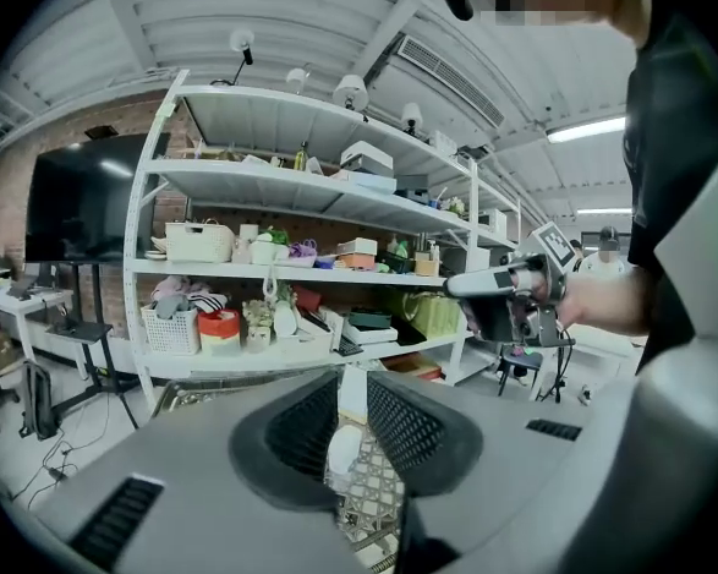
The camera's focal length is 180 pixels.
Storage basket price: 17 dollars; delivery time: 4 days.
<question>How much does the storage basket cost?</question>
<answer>17 dollars</answer>
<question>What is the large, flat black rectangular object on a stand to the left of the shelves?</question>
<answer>A TV screen</answer>
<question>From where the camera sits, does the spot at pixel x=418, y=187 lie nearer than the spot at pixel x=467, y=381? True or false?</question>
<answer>True</answer>
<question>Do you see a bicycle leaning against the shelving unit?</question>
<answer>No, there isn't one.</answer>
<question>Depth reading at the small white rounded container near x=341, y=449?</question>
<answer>In camera coordinates, the small white rounded container near x=341, y=449 has a depth of 289 mm.</answer>
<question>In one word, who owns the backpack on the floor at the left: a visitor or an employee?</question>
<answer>Unknown</answer>
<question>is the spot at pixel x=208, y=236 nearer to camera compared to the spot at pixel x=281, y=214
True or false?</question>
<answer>True</answer>
